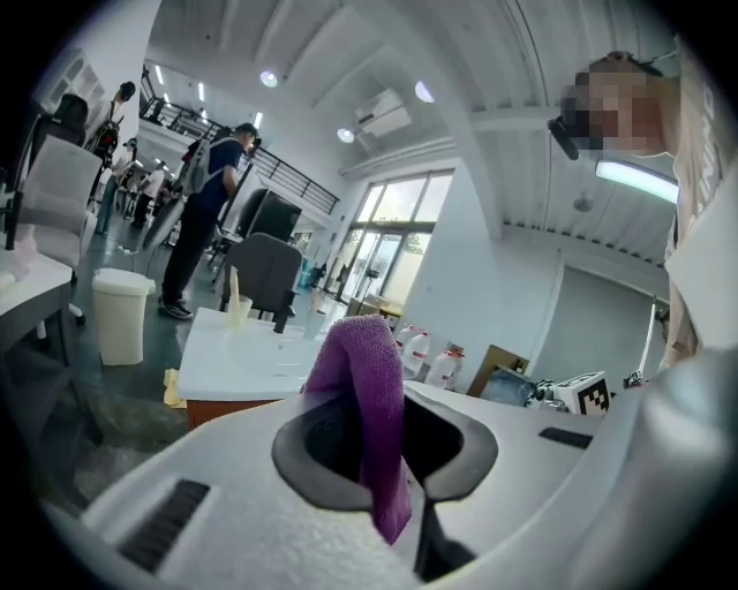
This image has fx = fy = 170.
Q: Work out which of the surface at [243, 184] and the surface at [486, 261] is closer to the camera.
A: the surface at [243, 184]
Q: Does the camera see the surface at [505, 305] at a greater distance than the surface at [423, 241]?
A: no
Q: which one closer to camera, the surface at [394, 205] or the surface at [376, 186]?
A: the surface at [394, 205]
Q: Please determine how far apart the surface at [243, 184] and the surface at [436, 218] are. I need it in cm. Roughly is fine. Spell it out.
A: three hundred eighty-six centimetres
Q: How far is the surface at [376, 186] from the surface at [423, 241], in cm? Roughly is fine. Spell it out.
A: three hundred thirty-six centimetres
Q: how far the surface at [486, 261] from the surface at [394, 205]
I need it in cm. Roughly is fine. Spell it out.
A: three hundred twenty-one centimetres
